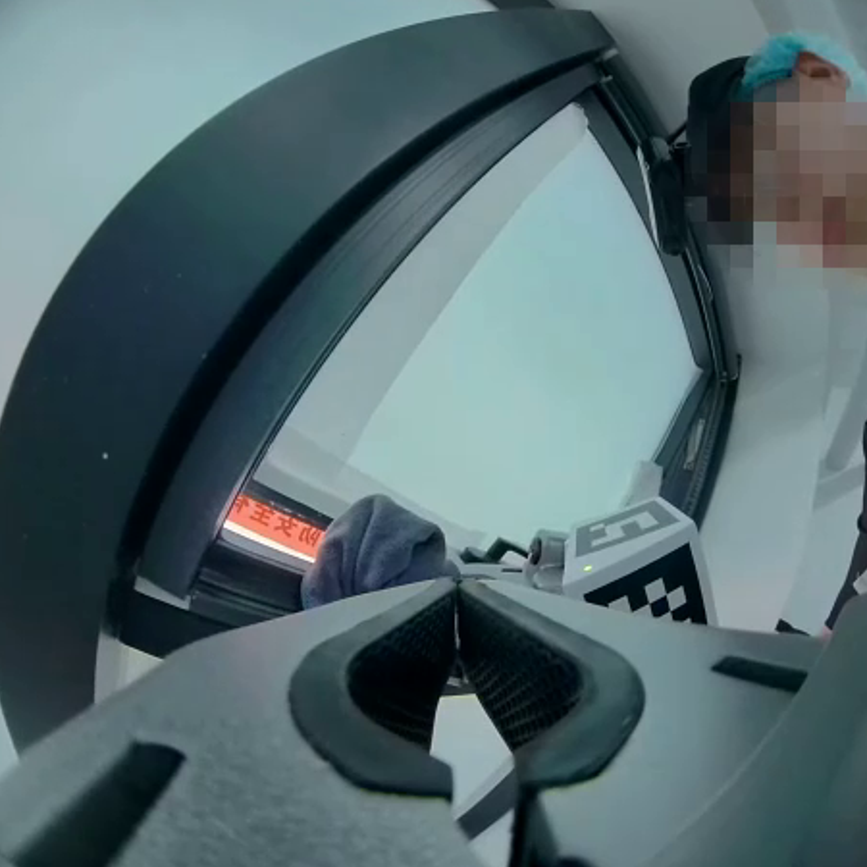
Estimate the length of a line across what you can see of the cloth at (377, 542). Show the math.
True size ~ 8.4 cm
Edge pixels: (316, 557), (438, 528)
Size in the image = sqrt((438 - 316)**2 + (557 - 528)**2) = 125 px
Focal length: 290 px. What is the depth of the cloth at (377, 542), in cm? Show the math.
Distance = focal length * true size / size in the image = 290 * 8.4 / 125 = 19.5 cm
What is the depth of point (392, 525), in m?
0.190
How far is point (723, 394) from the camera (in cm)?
63.2
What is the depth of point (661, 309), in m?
0.548
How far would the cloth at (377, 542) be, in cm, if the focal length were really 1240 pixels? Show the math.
Distance = focal length * true size / size in the image = 1240 * 8.4 / 125 = 83.3 cm
